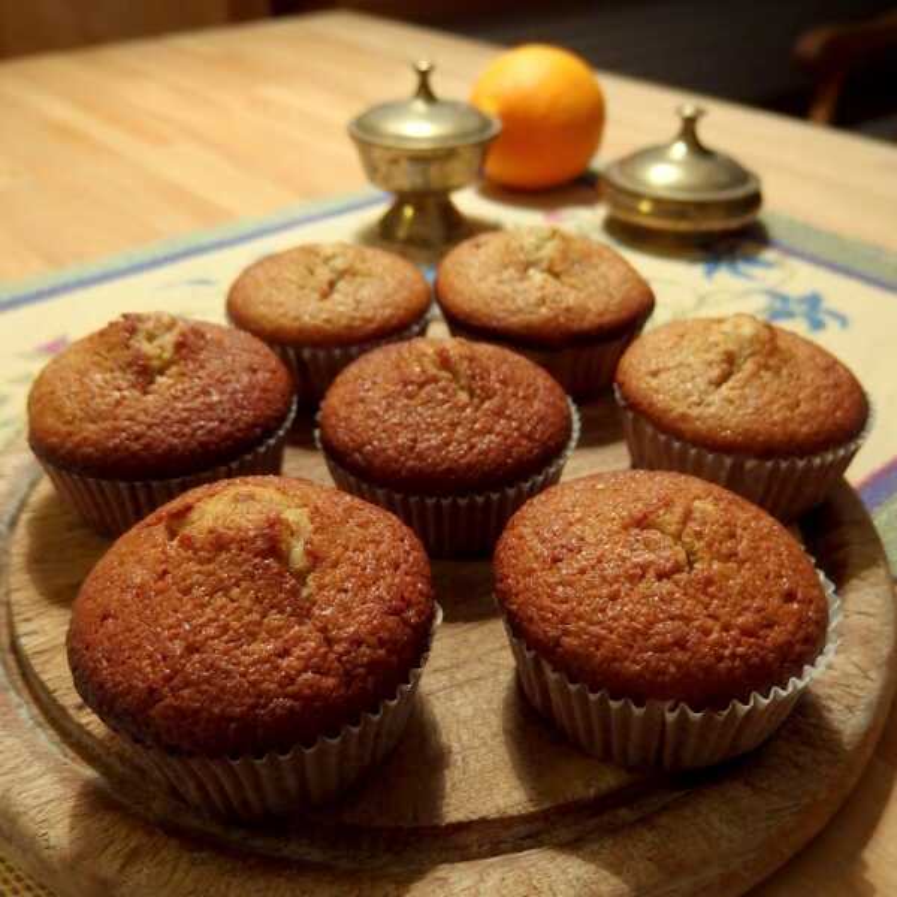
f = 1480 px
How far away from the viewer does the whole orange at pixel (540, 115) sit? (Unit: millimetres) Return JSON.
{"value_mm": 783}
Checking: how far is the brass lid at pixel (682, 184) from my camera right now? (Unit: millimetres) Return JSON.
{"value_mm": 736}
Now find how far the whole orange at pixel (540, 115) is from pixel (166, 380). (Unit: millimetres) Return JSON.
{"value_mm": 316}
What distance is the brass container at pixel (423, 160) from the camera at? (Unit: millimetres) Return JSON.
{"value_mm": 726}
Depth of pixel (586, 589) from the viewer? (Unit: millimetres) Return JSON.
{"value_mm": 488}
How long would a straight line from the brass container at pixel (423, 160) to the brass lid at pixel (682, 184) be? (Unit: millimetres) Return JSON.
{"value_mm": 130}
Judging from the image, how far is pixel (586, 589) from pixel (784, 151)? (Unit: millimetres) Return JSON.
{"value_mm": 469}
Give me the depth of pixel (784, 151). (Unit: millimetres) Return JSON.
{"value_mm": 871}
